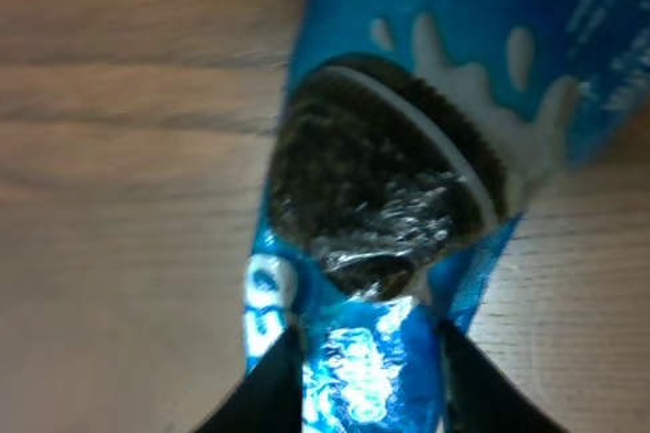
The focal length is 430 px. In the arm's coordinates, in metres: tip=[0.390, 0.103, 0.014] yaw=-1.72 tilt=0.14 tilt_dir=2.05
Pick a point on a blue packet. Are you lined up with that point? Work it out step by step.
Blue packet: pixel (475, 69)
Spot straight below the gripper: (357, 361)
Error right in the picture: about 0.018 m
Error up in the picture: about 0.061 m
Picture right, in the arm's axes = (cos(yaw), sin(yaw)) = (cos(-1.72), sin(-1.72)) = (-0.149, -0.989)
Picture up, in the arm's axes = (-sin(yaw), cos(yaw)) = (0.989, -0.149)
Move = error right * picture right + error up * picture up = 0.018 * (-0.149, -0.989) + 0.061 * (0.989, -0.149) = (0.058, -0.027) m
Target = tip + move = (0.390, 0.103) + (0.058, -0.027) = (0.448, 0.076) m
Length of the move = sqrt(0.058^2 + (-0.027)^2) = 0.064 m
Lined up (within 0.02 m)? 0.064 >= 0.02, so no
